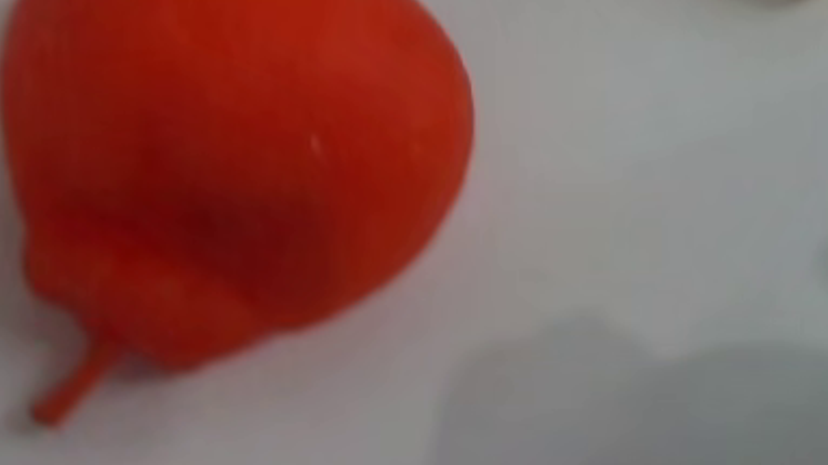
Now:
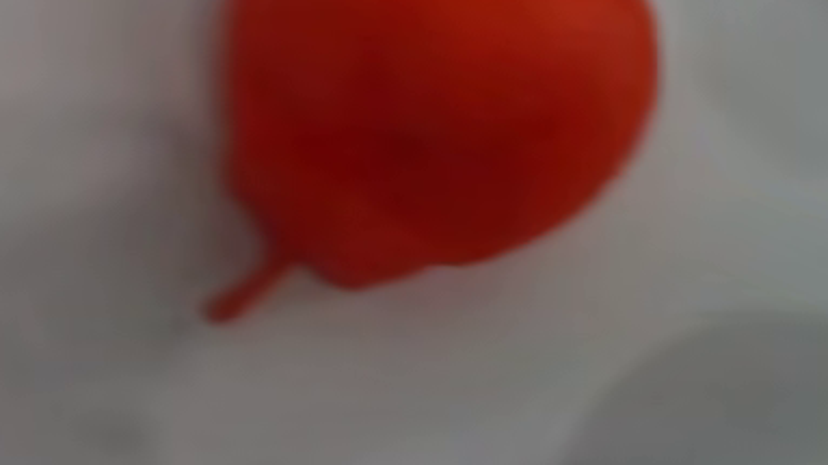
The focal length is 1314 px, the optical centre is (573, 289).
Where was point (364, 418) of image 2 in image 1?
out of view
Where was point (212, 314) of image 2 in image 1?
[41, 417]
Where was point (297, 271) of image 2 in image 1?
[127, 357]
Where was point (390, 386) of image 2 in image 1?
[235, 463]
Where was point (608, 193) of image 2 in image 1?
[451, 227]
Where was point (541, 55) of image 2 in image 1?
[334, 110]
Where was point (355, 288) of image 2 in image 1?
[185, 367]
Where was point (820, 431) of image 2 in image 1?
[696, 442]
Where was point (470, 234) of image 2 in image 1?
[294, 299]
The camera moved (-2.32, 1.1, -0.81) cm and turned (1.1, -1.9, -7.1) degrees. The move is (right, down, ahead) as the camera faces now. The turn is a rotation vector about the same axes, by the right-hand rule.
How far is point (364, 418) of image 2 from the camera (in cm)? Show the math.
In image 1: out of view, so can't triangulate
Depth by eye ≈ 25.3 cm
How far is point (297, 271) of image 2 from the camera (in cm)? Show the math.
In image 1: (127, 357)
Lens distortion: small
With the camera's turn undone = (127, 357) rotated by (-1.1, 1.9, 7.1) degrees = (168, 329)
Parallax in x = 168 − 297 = -129 px
Pixels from centre = 168 − 573 = -405 px
Depth = (focal length × move right − pixels from centre × move ahead) / parallax = (1314 × (-2.32) − (-405) × (-0.81)) / (-129) = (-3048.48 − 328.05) / (-129) = -3376.53 / (-129) = 26.2 cm
